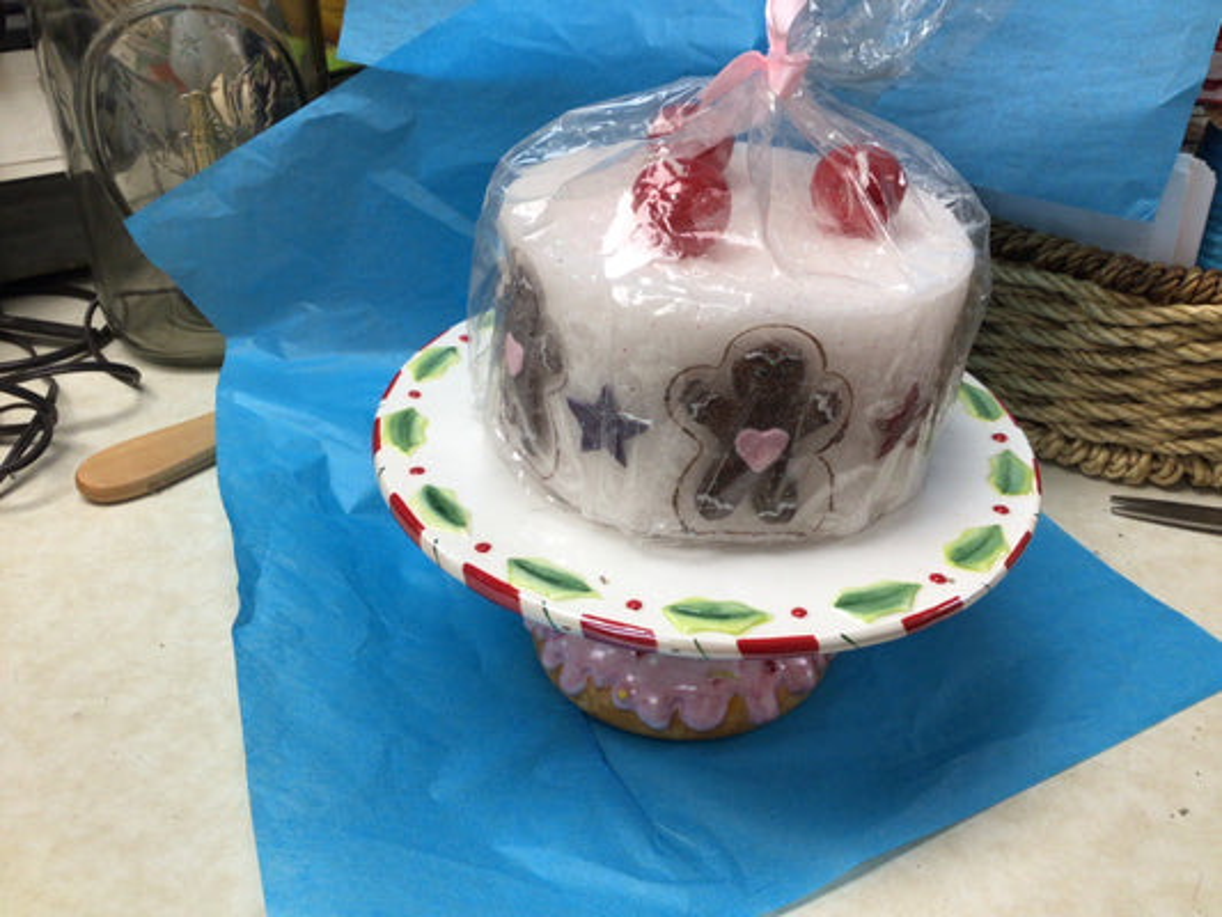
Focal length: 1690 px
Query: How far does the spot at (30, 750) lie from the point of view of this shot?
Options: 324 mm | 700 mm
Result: 700 mm
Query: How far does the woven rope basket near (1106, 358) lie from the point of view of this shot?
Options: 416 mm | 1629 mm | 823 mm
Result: 823 mm
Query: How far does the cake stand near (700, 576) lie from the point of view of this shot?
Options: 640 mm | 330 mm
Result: 640 mm
